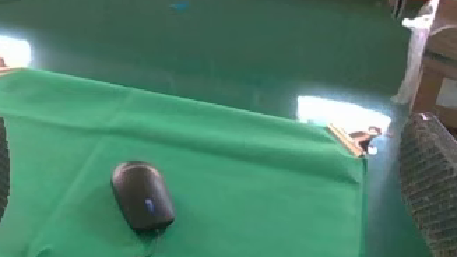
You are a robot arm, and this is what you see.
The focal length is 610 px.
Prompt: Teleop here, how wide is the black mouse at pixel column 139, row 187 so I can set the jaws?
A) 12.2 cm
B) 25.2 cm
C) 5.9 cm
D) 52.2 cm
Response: C) 5.9 cm

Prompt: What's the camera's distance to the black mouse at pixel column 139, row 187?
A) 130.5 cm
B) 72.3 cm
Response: B) 72.3 cm

